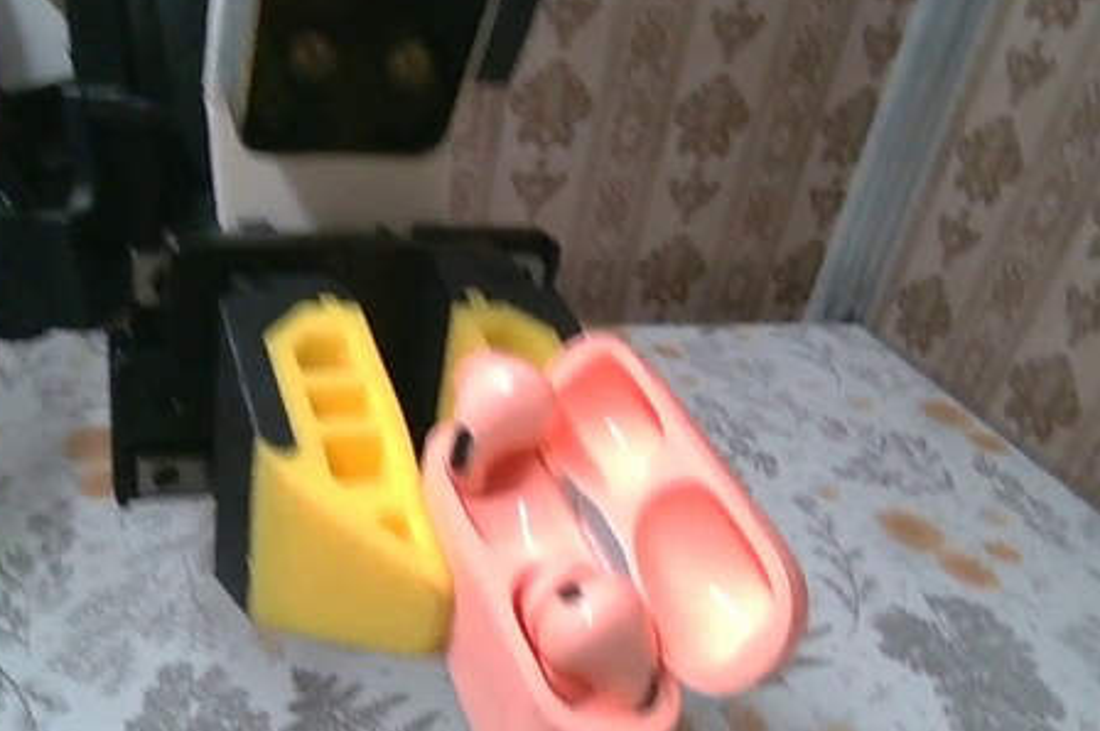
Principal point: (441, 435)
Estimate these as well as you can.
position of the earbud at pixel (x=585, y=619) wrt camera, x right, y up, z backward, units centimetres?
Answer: (1.8, -2.3, -12.0)
